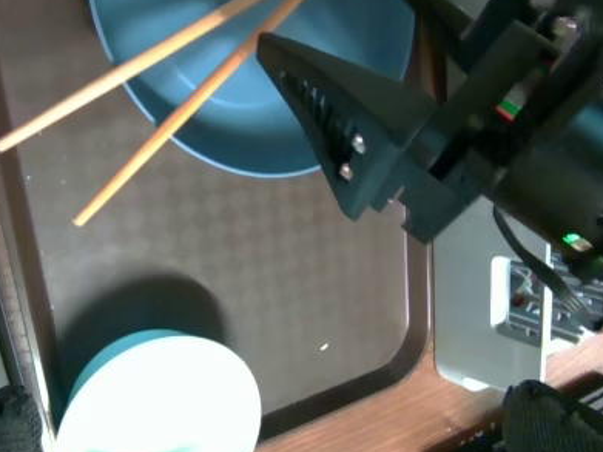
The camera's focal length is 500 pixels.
the wooden chopstick located at x=125, y=71 from gripper fingertips: 207 mm
